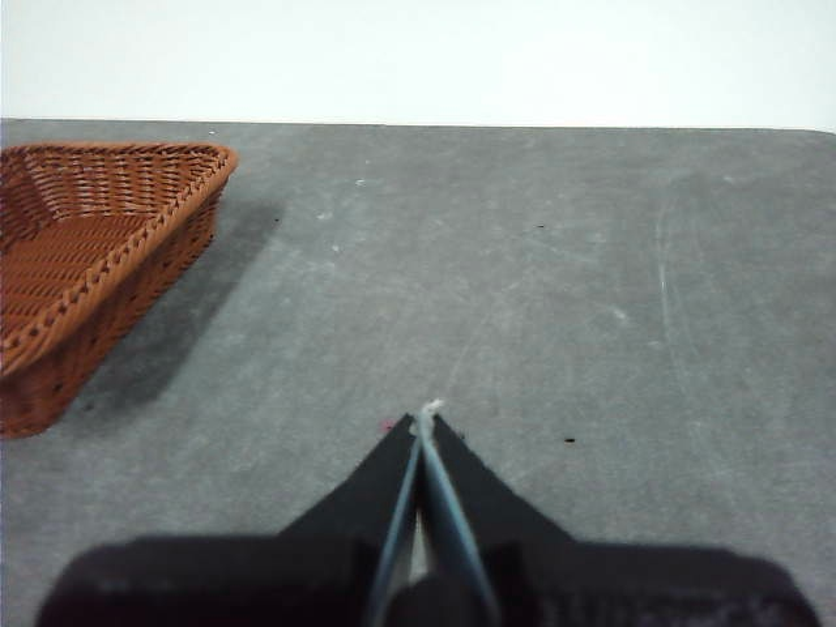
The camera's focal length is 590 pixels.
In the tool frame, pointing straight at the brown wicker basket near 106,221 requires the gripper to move down.
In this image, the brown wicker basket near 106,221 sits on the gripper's left.
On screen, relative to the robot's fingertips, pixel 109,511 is lower.
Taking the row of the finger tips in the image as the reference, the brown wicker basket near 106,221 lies above it.
